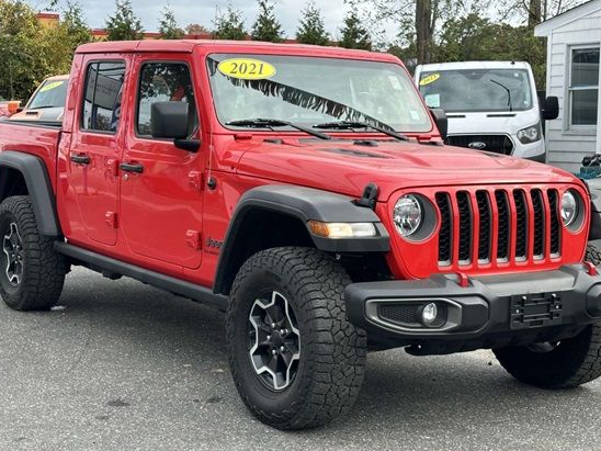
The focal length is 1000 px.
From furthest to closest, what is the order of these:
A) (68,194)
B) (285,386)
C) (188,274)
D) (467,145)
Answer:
(467,145), (68,194), (188,274), (285,386)

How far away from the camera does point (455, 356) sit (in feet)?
20.2

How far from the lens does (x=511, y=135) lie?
1351 cm

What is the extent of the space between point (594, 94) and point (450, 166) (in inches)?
501

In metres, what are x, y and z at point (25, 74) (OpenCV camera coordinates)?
(-6.91, -3.81, 25.23)

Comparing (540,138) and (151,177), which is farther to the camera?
(540,138)

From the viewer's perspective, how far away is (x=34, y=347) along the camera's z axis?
627 centimetres

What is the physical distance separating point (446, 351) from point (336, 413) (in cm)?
57

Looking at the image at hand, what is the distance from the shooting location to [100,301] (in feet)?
25.5

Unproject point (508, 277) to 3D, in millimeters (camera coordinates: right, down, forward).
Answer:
(944, 234, 4546)

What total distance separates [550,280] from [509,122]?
9362 mm

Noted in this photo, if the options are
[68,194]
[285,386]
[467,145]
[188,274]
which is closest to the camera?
[285,386]

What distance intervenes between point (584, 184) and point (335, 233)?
4.76 ft

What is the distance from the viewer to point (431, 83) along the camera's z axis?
48.3 feet

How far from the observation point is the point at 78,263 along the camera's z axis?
275 inches

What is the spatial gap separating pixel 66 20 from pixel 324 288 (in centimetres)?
2496

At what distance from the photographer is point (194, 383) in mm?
5465

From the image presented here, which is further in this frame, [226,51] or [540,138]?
[540,138]

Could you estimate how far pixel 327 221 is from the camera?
14.0 ft

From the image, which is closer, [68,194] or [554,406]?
[554,406]

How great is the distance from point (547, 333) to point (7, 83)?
73.9ft

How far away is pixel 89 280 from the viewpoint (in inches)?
340

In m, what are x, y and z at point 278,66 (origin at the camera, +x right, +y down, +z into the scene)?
(-0.13, -0.92, 5.78)
